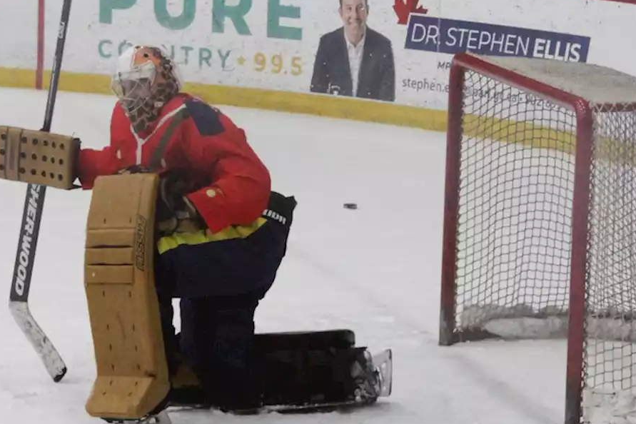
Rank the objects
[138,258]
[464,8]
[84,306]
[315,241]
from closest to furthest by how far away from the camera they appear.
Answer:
[138,258] → [84,306] → [315,241] → [464,8]

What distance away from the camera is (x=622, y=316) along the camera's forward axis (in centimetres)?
979

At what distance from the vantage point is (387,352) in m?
9.24

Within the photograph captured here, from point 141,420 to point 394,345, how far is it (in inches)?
93.2

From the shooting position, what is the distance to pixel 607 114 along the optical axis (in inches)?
364

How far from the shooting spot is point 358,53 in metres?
20.3

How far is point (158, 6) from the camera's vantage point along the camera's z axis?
70.5ft

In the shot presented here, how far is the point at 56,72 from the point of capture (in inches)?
356

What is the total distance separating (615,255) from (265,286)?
4.10 feet

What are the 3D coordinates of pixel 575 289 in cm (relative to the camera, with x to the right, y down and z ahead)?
(64, 19, 856)

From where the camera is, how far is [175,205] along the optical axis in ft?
27.1

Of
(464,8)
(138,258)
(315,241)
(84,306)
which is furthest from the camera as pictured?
(464,8)

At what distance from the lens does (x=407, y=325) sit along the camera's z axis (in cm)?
1125

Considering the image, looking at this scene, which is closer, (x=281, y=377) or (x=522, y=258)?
(x=281, y=377)

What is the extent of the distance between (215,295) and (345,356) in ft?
2.17

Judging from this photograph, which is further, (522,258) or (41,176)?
(522,258)

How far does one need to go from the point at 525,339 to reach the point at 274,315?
89 cm

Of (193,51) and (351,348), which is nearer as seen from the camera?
(351,348)

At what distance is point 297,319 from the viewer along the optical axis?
36.9ft

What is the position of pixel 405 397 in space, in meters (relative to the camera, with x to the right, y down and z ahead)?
(0.24, 0.51, 9.48)

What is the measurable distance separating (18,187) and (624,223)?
675 cm

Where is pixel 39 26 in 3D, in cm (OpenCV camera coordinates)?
(-179, -119, 2212)

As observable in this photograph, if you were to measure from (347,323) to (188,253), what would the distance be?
2.98 m
